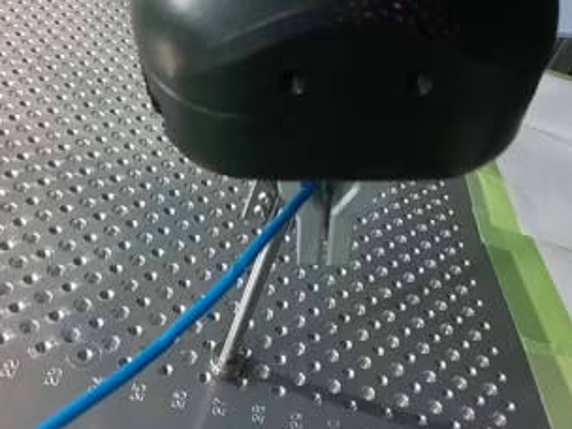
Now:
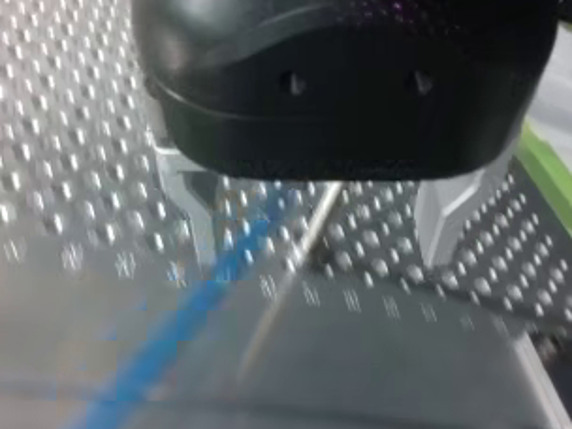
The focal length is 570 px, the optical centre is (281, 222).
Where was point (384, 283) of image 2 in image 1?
[296, 391]
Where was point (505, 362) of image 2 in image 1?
out of view
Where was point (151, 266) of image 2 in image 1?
[76, 379]
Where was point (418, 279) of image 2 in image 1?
[334, 393]
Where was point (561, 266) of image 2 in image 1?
[499, 379]
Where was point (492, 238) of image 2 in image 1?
[429, 347]
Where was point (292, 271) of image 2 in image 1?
[207, 384]
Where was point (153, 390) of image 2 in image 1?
out of view
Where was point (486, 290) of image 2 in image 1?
[403, 405]
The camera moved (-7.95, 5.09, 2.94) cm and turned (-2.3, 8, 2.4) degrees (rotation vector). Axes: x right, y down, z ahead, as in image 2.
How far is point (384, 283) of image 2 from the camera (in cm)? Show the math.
Same point in image 1: (296, 391)
Lens distortion: small
With the camera's turn undone = (296, 391) rotated by (2.3, -8, -2.4) degrees = (223, 368)
Parallax in x = 223 - 384 = -161 px
Pixels from centre = 223 - 281 = -58 px
Depth = (focal length * move right - pixels from centre * move ahead) / parallax = (570 * (-7.95) - (-58) * 2.94) / (-161) = (-4531.5 - (-170.52)) / (-161) = -4360.98 / (-161) = 27.1 cm
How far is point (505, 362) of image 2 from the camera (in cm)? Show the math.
Same point in image 1: out of view, so can't triangulate
Estimated depth: about 26.2 cm
